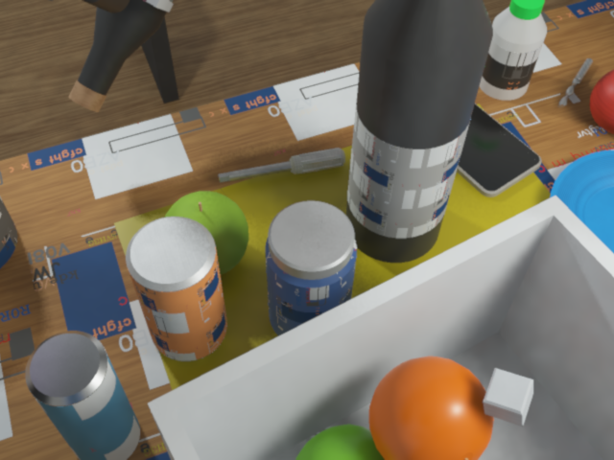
Query: Of the screwdriver @ <292, 165> and the surface at <96, 378>, which is a longer way from the camera?
Result: screwdriver @ <292, 165>
Query: Of the surface at <402, 216> and the surface at <611, 408>, which is a longer way from the camera?
Result: surface at <402, 216>
Query: Of the surface at <435, 322> and the surface at <331, 0>, which is a longer way from the camera?
Result: surface at <331, 0>
